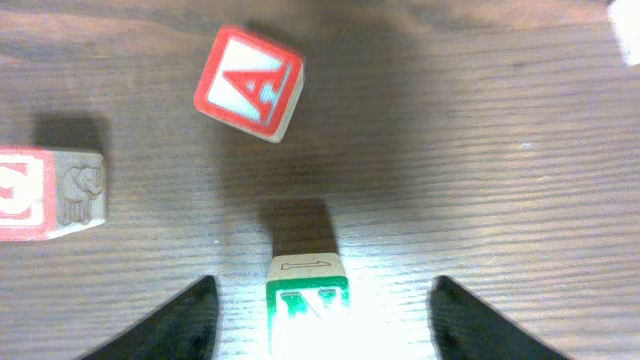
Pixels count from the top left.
Would the hand remain short of the red cube following a 52 mm forward move along its axis? -> nope
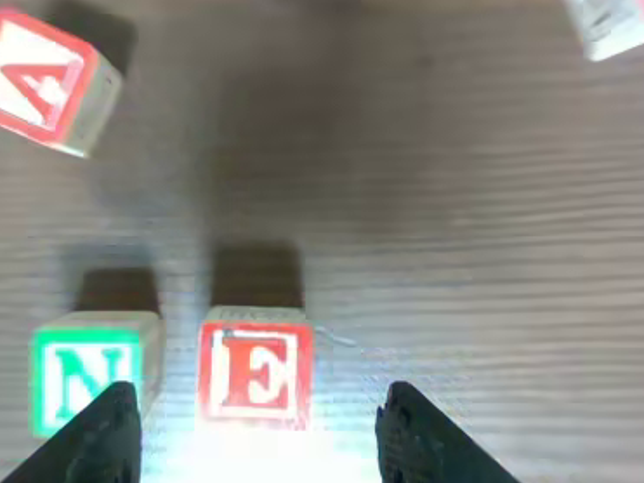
Would the hand remain short of the cube at x=37, y=82 following a 100 mm forward move along its axis? -> nope
